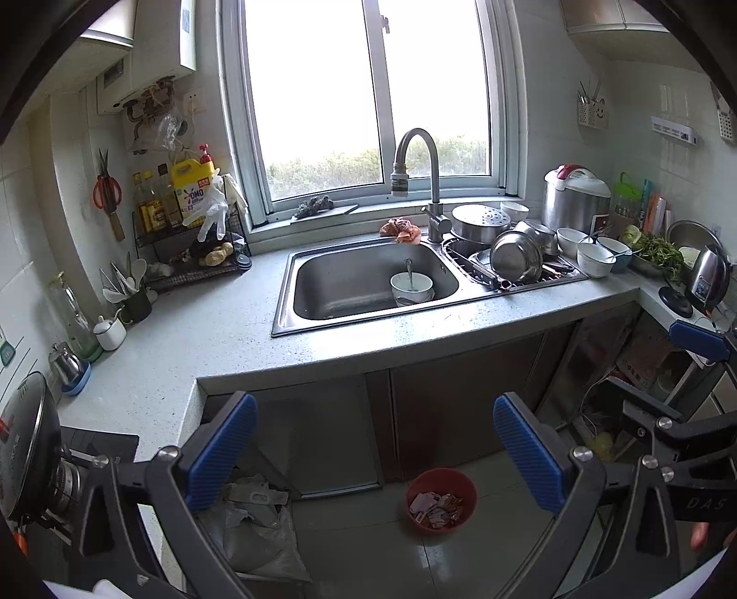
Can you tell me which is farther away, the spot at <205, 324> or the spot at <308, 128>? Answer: the spot at <308, 128>
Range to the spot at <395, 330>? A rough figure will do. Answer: 502 mm
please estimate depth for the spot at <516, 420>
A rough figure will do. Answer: 89 mm
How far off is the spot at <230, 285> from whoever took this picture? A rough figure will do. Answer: 733 mm
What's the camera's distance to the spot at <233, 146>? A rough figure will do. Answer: 709 mm
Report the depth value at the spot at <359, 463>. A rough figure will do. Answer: 745 mm
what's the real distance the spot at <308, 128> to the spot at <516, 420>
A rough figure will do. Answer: 1009 mm
